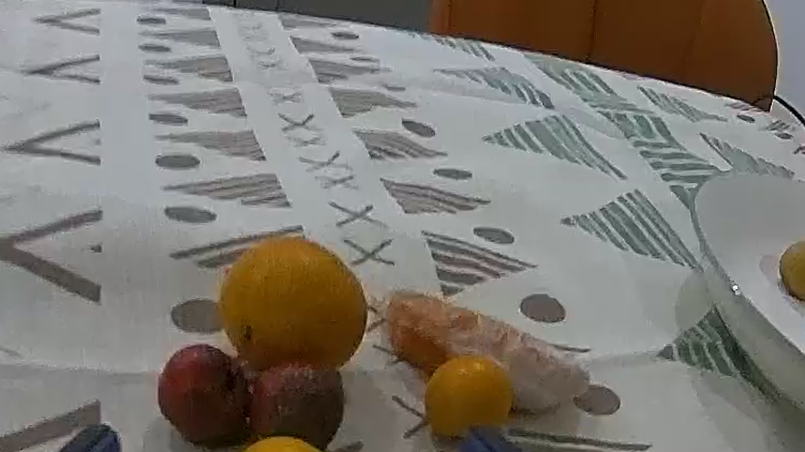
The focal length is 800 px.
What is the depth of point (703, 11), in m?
0.82
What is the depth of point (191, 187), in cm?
30.4
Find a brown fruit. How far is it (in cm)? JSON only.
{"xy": [203, 383], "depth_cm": 19.8}
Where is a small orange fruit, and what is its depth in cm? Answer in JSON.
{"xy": [471, 393], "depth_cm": 21.3}
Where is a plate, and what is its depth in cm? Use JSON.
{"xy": [798, 364], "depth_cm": 22.4}
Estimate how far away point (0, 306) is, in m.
0.23
